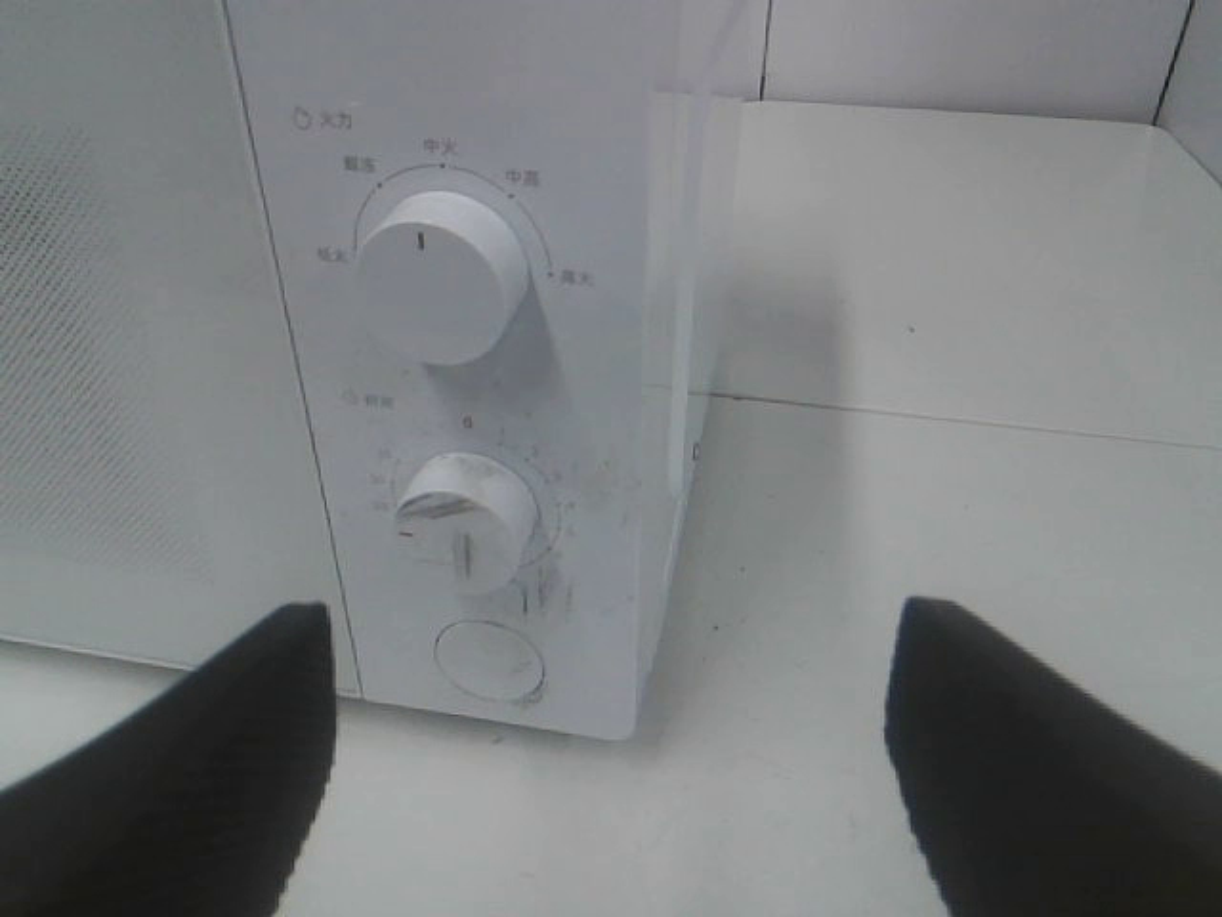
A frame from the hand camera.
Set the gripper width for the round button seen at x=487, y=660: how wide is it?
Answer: ~3.6 centimeters
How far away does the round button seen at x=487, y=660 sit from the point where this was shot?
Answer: ~30.3 centimeters
